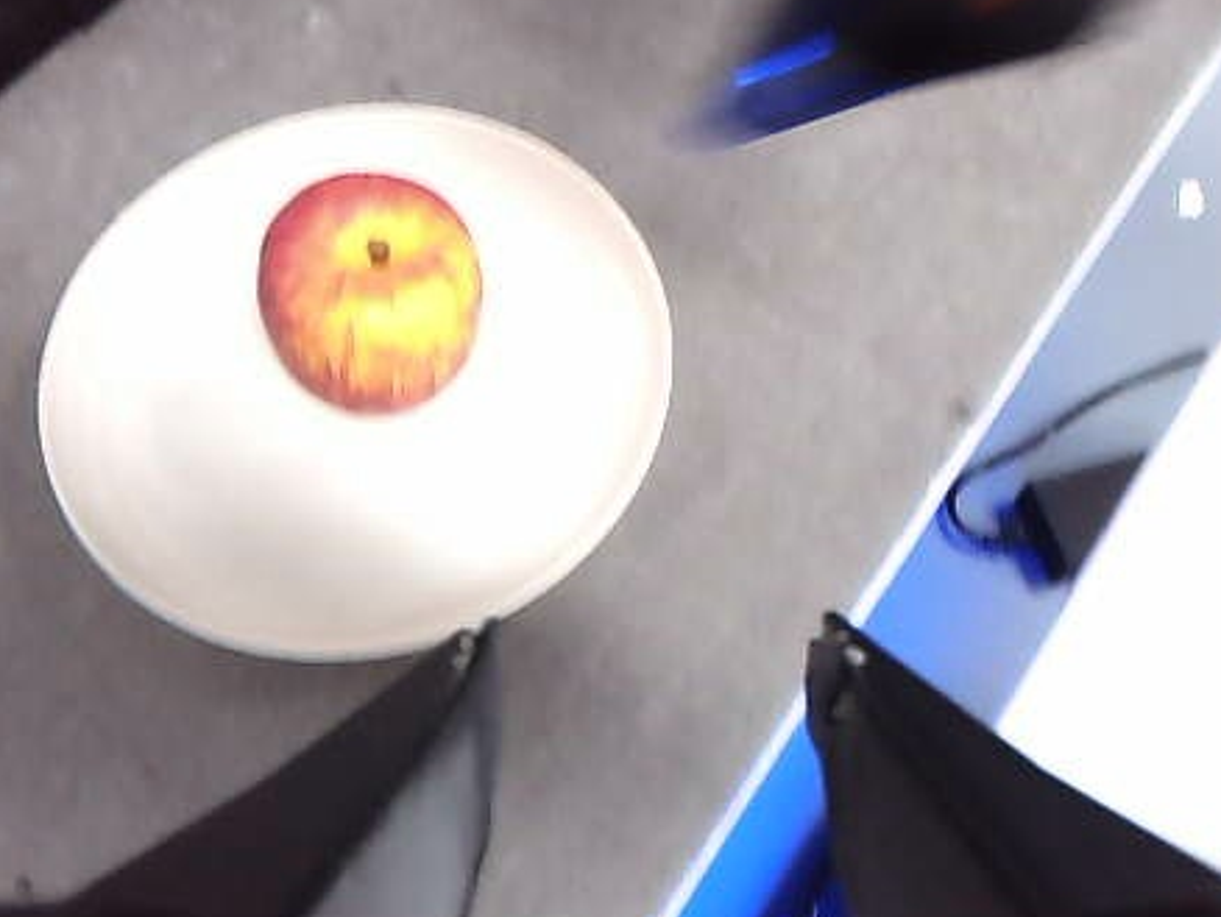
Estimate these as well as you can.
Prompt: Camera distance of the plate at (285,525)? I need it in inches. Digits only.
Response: 15.9

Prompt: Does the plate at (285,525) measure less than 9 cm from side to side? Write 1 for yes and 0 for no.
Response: 0

